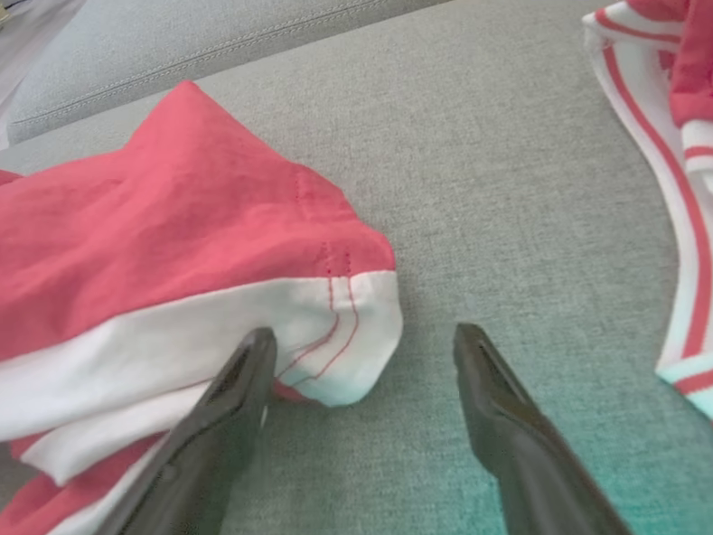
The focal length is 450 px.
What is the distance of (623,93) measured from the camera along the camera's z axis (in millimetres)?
163

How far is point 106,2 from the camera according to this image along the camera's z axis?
610 mm

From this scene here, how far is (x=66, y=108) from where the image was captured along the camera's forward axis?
0.502 metres

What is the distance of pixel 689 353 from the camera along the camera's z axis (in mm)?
102

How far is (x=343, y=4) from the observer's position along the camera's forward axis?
1.492 feet

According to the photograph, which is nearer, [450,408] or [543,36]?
[450,408]

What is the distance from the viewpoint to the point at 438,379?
11.7 centimetres

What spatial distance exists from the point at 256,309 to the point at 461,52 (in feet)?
0.609

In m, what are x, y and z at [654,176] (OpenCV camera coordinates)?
(0.094, -0.029, 0.142)

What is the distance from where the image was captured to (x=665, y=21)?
138 millimetres

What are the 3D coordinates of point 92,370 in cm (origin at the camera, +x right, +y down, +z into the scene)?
(-5.8, 2.3, 9.6)

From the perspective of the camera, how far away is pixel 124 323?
98 mm

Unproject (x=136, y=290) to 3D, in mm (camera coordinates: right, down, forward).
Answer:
(-52, 5, 104)

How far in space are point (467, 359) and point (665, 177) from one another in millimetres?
96

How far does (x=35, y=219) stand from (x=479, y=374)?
0.420 ft

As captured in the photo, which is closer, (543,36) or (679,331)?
(679,331)

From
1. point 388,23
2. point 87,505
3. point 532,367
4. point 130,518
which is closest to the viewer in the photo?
point 130,518

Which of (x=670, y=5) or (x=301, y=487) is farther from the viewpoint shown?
(x=670, y=5)

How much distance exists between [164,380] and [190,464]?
34 millimetres

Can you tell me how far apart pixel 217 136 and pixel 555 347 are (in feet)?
0.388

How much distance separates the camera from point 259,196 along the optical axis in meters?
0.128

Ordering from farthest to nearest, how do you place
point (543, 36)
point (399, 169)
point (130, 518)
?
1. point (543, 36)
2. point (399, 169)
3. point (130, 518)
